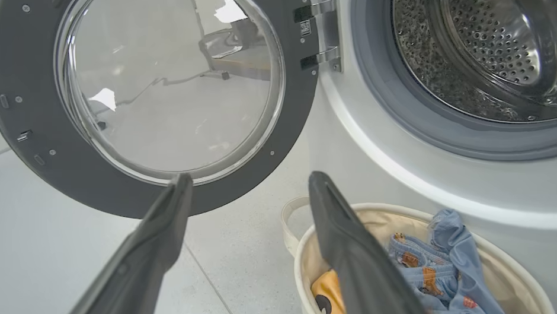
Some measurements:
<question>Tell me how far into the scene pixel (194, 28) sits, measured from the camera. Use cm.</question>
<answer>roughly 37.7 centimeters</answer>
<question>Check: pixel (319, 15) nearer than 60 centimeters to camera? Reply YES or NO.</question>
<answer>YES</answer>
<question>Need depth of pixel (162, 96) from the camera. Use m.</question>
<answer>roughly 0.400 meters</answer>
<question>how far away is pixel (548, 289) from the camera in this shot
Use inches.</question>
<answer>roughly 15.3 inches</answer>
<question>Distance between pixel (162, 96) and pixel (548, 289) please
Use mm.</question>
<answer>roughly 563 millimeters</answer>
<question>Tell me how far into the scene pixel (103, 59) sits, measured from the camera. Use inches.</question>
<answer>roughly 13.6 inches</answer>
